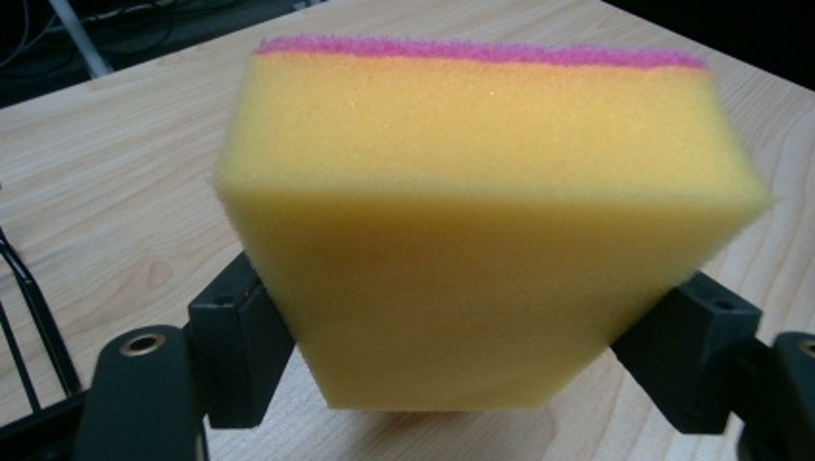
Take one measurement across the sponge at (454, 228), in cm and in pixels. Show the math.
Physical span ≈ 6.1 cm
Endpoints: (229, 218), (726, 241)
Span in pixels = √((726 − 229)² + (241 − 218)²) = 498 px
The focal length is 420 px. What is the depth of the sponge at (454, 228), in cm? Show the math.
Depth = focal length × physical span ÷ span in pixels = 420 × 6.1 ÷ 498 = 5.1 cm
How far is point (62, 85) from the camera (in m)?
1.289
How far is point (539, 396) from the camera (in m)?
0.114
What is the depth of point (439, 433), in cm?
15.8
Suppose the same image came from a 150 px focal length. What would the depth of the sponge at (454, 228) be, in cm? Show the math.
Depth = focal length × physical span ÷ span in pixels = 150 × 6.1 ÷ 498 = 1.8 cm
